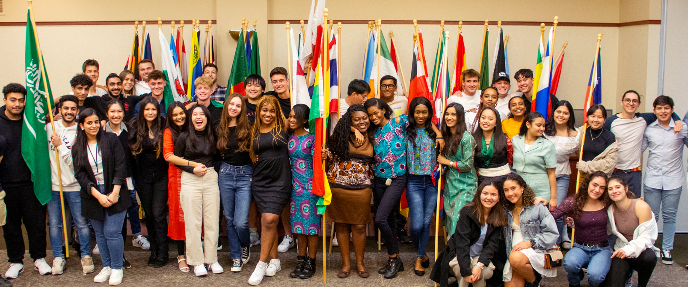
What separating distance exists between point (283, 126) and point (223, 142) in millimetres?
453

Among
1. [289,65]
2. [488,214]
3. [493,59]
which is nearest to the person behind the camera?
[488,214]

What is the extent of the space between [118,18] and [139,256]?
10.2 feet

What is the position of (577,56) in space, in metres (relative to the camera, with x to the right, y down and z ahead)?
(2.82, -1.05, 6.10)

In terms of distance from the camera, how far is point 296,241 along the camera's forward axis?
4720 mm

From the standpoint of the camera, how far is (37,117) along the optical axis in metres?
3.80

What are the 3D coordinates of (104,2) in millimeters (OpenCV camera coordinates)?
(-2841, -1664, 6053)

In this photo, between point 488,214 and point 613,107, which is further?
point 613,107

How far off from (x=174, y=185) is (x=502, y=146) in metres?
2.51

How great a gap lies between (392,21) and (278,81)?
87.2 inches

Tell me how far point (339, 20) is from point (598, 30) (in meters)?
3.12

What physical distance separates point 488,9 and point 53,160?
4.83m

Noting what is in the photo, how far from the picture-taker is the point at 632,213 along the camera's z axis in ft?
11.1

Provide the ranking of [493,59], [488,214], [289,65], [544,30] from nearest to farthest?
1. [488,214]
2. [289,65]
3. [544,30]
4. [493,59]

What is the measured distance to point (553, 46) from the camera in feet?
19.7

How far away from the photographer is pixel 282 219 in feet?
14.4

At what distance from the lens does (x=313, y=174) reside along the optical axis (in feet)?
12.0

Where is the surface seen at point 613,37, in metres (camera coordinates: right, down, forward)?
(3.25, -1.27, 6.09)

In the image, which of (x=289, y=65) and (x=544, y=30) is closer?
(x=289, y=65)

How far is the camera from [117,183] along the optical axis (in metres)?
3.69

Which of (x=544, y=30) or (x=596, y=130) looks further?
(x=544, y=30)

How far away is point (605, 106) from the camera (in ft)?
20.3

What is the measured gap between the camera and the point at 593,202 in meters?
3.51
